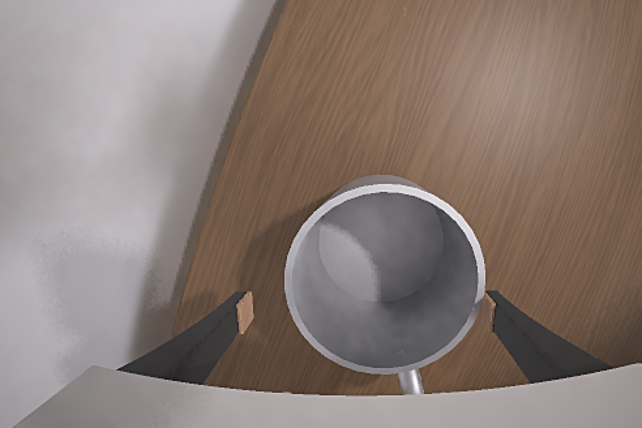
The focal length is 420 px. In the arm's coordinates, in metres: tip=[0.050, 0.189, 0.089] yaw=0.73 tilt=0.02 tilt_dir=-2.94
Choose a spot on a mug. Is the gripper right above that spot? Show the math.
Mug: pixel (385, 278)
Going straight down, the gripper lands at: (368, 261)
Error right in the picture ≈ 0.010 m
Error up in the picture ≈ -0.010 m
Picture right, in the arm's axes = (cos(yaw), sin(yaw)) = (cos(0.73), sin(0.73)) = (0.745, 0.667)
Picture up, in the arm's axes = (-sin(yaw), cos(yaw)) = (-0.667, 0.745)
Move = error right × picture right + error up × picture up = 0.010 × (0.745, 0.667) + (-0.010) × (-0.667, 0.745) = (0.014, -0.001) m
Goal = tip + move = (0.050, 0.189) + (0.014, -0.001) = (0.064, 0.188) m
Length of the move = √(0.014² + (-0.001)²) = 0.014 m
Lined up (within 0.02 m)? 0.014 < 0.02, so yes
